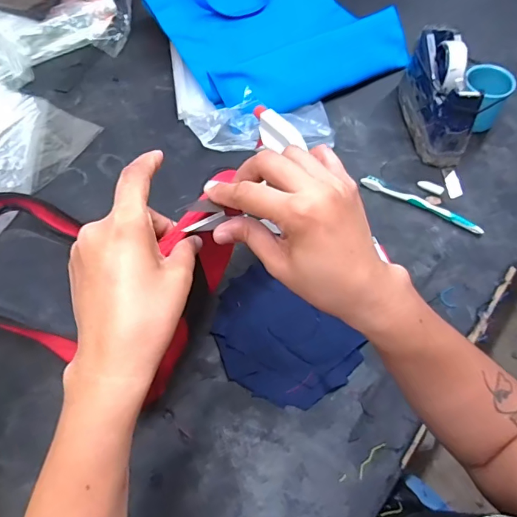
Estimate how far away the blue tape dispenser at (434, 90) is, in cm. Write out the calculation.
Opposite edges: (419, 35), (459, 161)
Actual size ≈ 20.8 cm
Size in pixels = sqrt((459 - 419)^2 + (161 - 35)^2) = 132 px
Focal length ≈ 440 px
Distance from the camera = focal length * actual size / size in pixels = 440 * 20.8 / 132 = 69.3 cm
